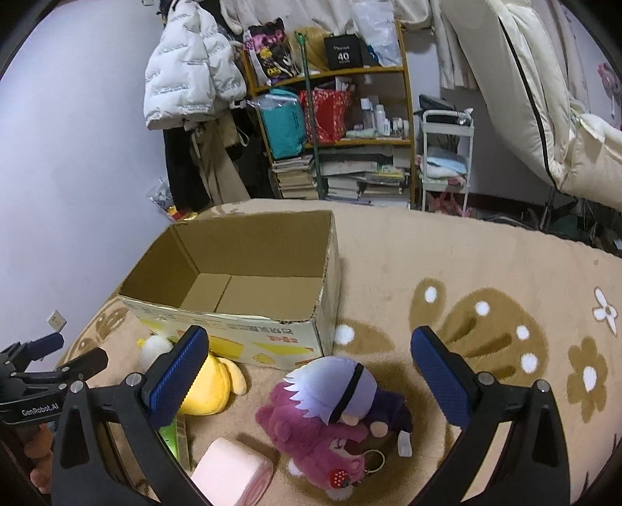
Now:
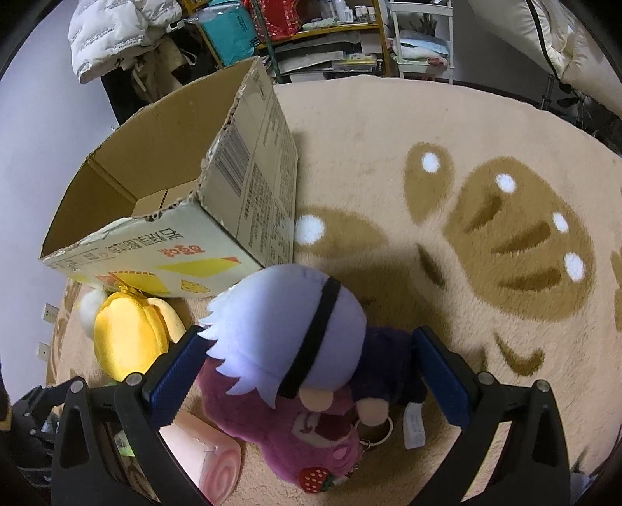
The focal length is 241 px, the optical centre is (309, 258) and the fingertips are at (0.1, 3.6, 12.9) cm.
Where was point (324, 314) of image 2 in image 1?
[355, 378]
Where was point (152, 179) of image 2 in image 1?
[220, 263]
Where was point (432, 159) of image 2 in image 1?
[432, 292]
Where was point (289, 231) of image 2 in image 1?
[331, 334]
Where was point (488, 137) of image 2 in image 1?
[478, 270]
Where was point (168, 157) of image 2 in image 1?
[243, 255]
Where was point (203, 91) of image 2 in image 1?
[289, 220]
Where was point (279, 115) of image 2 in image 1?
[336, 249]
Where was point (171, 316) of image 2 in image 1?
[238, 374]
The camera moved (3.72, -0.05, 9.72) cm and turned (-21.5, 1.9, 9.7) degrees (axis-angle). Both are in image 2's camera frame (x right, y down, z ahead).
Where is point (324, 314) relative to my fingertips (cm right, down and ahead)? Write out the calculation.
Same point in image 1: (355, 378)
Lens distortion: too large to triangulate
Estimated depth ≈ 9.0 cm
Right of the camera = (x - centre x) * depth / focal length = (324 - 309) * 9.0 / 241 = 0.6 cm
Down from the camera = (y - centre y) * depth / focal length = (314 - 258) * 9.0 / 241 = 2.1 cm
From the fingertips = (right, down, depth) - fingertips = (0.6, 2.1, 9.0) - (0.1, 3.6, 12.9) = (0.5, -1.5, -3.9) cm
If I closed now, would that point be between the fingertips? no
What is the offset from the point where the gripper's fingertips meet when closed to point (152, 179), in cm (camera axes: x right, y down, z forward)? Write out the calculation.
Same point in image 1: (220, 263)
Lens distortion: too large to triangulate
Estimated depth ≈ 23.7 cm
Right of the camera ≈ -19.3 cm
Down from the camera ≈ -9.7 cm
From the fingertips = (right, down, depth) - fingertips = (-19.3, -9.7, 23.7) - (0.1, 3.6, 12.9) = (-19.4, -13.3, 10.8) cm
If I closed now, would that point be between the fingertips? no
